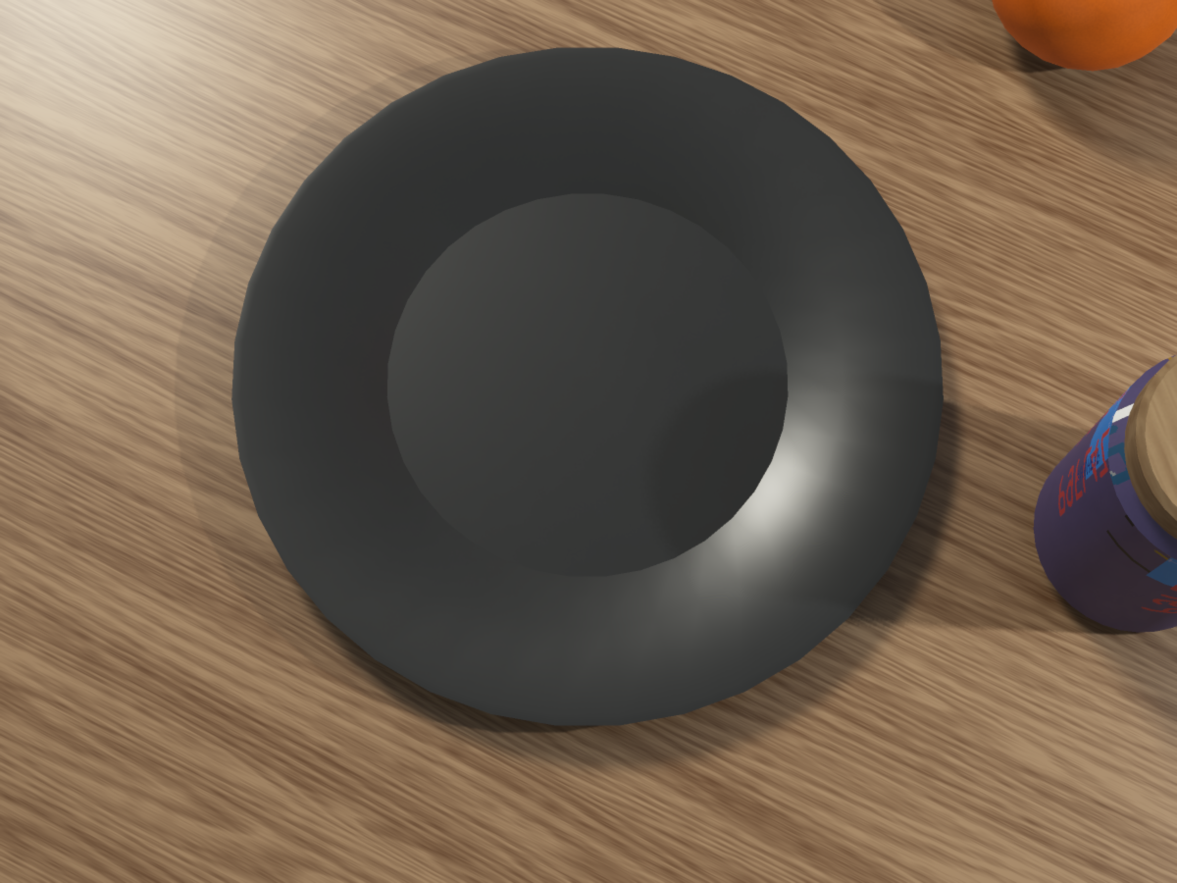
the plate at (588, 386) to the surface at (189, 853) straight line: 0.194 meters
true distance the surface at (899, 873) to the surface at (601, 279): 0.214 meters
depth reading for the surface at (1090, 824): 0.591 meters
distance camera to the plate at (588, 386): 0.625 meters
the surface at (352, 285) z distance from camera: 0.628 meters
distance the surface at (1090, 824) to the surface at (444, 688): 0.205 meters
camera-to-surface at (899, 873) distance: 0.587 meters
